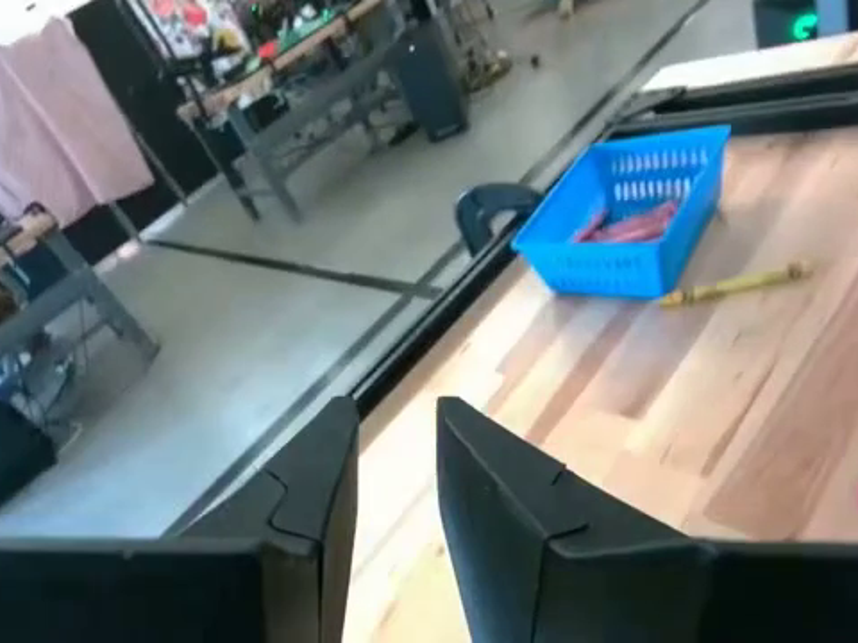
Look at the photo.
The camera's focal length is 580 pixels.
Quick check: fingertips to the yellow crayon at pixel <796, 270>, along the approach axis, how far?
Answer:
262 mm
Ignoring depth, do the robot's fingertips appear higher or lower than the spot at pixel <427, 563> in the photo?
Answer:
higher
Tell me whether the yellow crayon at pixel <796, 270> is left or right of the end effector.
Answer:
right
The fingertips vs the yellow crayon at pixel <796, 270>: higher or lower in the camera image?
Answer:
lower
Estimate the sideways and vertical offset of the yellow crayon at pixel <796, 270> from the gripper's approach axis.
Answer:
276 mm to the right, 36 mm down
